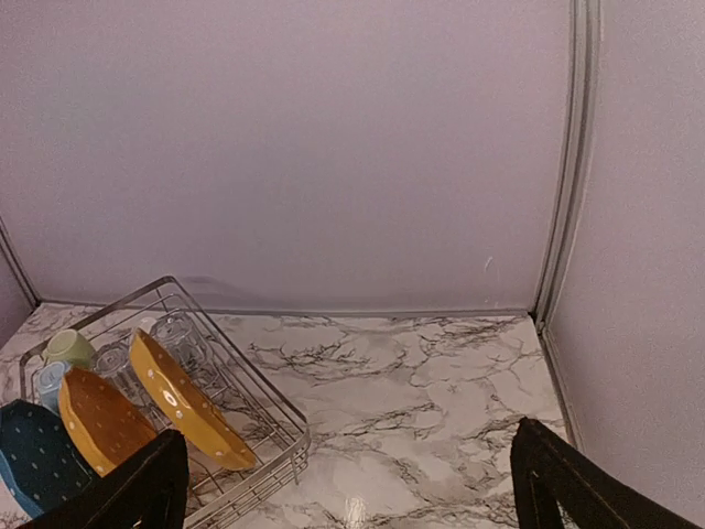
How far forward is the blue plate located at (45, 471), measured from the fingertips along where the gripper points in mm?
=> Roughly 88 mm.
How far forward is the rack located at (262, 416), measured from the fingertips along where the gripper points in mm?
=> Roughly 279 mm.
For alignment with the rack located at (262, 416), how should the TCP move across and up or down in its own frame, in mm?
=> Go 109 mm to the left and 311 mm down.
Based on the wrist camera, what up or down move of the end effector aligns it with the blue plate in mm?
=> Approximately 229 mm down.
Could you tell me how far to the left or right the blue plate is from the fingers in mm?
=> Roughly 314 mm to the left.
